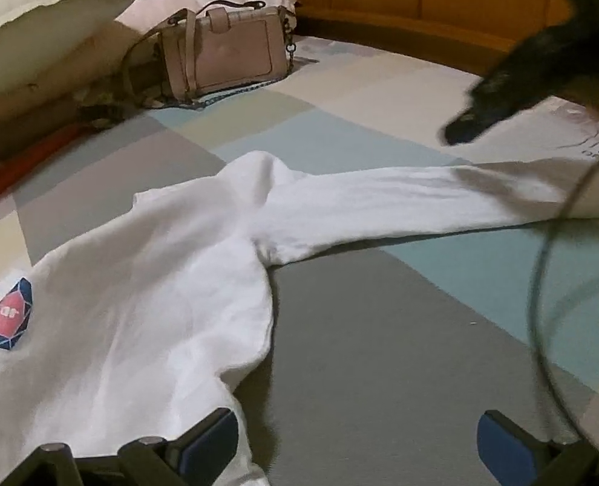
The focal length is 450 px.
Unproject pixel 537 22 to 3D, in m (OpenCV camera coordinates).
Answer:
(0.364, -0.377, 0.594)

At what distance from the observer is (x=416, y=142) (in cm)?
50.0

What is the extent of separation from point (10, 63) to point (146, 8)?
30.8 centimetres

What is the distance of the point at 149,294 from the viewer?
293mm

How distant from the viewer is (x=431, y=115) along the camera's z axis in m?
0.561

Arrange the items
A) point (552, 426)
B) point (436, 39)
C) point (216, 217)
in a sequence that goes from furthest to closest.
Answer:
point (436, 39)
point (216, 217)
point (552, 426)

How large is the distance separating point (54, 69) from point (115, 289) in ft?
1.879

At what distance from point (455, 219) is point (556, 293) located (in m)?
0.107

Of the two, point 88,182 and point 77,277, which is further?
point 88,182

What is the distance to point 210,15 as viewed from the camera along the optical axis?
2.191 feet

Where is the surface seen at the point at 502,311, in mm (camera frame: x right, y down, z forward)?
(142, 46, 291)

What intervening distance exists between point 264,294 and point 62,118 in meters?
0.618

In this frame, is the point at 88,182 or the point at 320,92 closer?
the point at 88,182

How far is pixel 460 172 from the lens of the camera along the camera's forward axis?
41.1cm

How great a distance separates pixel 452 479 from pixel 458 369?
7.5 centimetres

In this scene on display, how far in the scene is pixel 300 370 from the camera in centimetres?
27.1

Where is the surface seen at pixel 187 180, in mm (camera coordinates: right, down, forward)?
(-123, -70, 483)

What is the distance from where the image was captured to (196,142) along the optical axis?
0.557 m

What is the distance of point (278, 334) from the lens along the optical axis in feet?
0.973

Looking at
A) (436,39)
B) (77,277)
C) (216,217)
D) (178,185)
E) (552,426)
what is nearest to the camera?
(552,426)

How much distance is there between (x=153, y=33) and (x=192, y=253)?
0.550 meters

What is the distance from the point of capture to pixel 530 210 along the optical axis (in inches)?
14.59

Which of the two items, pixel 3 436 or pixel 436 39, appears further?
pixel 436 39
